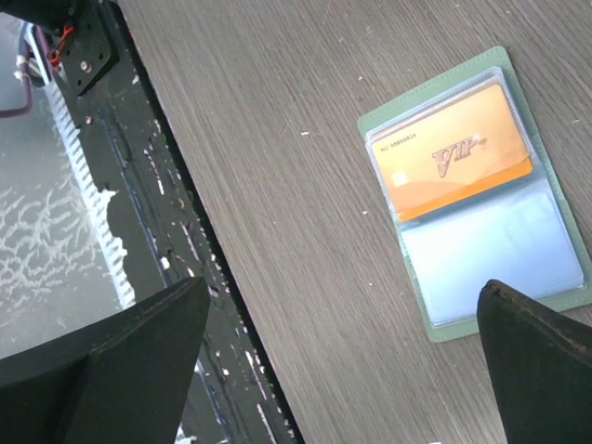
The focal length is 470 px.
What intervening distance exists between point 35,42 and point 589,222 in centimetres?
58.9

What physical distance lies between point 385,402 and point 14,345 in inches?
18.12

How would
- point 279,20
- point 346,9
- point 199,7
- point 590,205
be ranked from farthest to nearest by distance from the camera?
point 199,7 → point 279,20 → point 346,9 → point 590,205

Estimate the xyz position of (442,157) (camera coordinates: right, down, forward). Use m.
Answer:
(0.088, -0.039, 0.274)

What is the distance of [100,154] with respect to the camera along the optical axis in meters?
0.49

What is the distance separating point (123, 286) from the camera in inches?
18.14

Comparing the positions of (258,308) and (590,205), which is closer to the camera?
(590,205)

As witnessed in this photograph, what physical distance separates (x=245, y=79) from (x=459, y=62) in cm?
17.6

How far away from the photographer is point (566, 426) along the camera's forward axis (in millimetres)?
84

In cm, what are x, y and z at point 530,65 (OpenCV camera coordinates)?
(13.8, -9.2, 26.3)

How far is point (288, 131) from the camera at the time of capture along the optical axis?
1.188 ft

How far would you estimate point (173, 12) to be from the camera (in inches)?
17.36

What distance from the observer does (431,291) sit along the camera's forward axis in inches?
11.19

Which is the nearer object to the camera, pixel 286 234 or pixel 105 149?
pixel 286 234

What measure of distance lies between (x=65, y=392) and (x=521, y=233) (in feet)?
0.79

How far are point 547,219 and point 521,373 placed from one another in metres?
0.17

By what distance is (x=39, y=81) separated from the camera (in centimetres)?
55.5

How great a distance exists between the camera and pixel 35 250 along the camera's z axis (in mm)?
548

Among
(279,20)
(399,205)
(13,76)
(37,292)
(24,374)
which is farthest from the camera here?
(13,76)

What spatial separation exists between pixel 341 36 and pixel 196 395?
0.31 metres

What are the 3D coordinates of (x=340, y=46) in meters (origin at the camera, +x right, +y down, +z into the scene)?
(0.033, -0.127, 0.338)

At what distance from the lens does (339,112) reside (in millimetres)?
337

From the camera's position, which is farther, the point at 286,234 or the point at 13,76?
the point at 13,76
